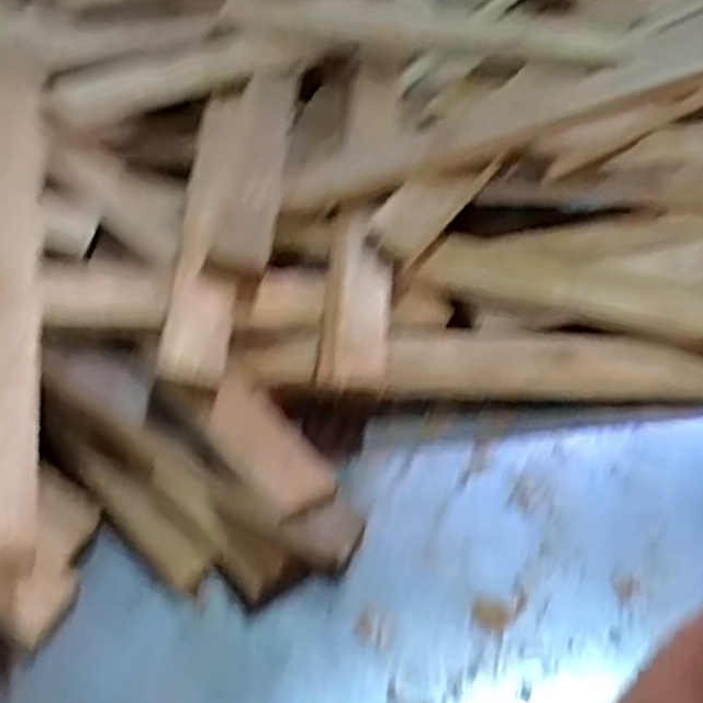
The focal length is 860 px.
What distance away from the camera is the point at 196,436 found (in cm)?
63.7

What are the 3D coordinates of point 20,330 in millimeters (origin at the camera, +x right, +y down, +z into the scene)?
(-233, -15, 596)

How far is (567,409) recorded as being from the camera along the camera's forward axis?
0.755 m

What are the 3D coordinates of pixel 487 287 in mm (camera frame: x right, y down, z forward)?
(125, -59, 797)

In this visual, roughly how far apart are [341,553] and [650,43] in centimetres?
71.0

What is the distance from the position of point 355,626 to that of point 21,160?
1.591ft

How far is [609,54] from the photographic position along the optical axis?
951 mm

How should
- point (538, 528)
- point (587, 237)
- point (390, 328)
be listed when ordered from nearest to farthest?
point (538, 528)
point (390, 328)
point (587, 237)

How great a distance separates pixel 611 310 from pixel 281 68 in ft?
1.816

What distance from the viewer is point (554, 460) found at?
70.3 centimetres

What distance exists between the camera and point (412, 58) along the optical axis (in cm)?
100.3

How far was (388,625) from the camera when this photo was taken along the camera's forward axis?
23.89 inches

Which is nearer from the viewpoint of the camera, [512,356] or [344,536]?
[344,536]

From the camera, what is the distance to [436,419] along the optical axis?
2.414 ft

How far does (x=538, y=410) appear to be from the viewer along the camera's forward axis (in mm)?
753

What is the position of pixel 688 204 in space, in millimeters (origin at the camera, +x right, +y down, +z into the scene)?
(339, -148, 879)

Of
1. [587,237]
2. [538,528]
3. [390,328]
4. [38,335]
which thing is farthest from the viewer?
[587,237]

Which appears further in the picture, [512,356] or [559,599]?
[512,356]

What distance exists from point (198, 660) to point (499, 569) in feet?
0.759

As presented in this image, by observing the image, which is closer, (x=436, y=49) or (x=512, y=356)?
(x=512, y=356)

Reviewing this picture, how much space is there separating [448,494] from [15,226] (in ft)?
1.323

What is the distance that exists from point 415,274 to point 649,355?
220mm

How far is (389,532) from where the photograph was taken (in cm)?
66.4
